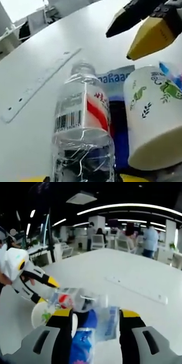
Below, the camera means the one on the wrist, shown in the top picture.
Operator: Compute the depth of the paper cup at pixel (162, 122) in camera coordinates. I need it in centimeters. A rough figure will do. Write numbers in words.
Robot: eight centimetres
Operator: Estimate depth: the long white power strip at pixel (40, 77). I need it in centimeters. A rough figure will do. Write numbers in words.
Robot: thirty-seven centimetres
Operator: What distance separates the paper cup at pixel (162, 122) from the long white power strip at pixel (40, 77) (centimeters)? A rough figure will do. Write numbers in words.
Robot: thirty-four centimetres
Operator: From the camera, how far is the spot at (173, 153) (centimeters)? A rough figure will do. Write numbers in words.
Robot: nine centimetres
